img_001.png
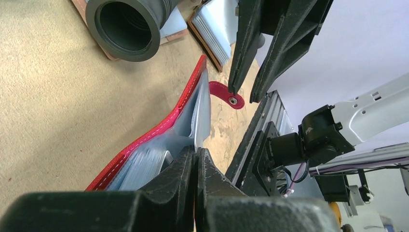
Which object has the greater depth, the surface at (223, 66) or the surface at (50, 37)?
surface at (223, 66)
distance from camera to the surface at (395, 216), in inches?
84.3
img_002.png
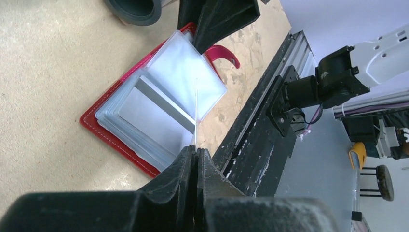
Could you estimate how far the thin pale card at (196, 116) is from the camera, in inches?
10.1
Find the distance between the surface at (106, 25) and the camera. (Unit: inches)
8.4
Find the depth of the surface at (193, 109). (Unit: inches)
9.9
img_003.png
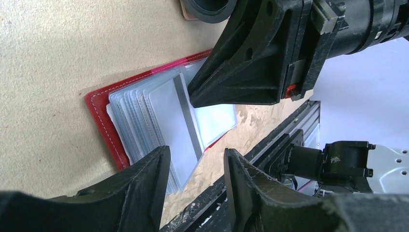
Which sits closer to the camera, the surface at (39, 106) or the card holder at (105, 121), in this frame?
surface at (39, 106)
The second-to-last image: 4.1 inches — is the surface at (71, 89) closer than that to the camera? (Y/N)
N
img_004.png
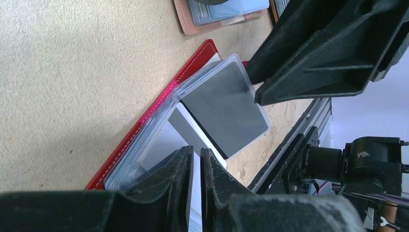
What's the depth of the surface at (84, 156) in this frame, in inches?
4.6
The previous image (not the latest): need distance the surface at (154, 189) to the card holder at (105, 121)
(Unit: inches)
2.6
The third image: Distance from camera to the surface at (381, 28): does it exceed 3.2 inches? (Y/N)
Y
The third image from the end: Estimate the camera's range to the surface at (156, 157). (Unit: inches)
8.0
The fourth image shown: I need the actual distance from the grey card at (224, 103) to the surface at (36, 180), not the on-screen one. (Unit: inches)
5.1
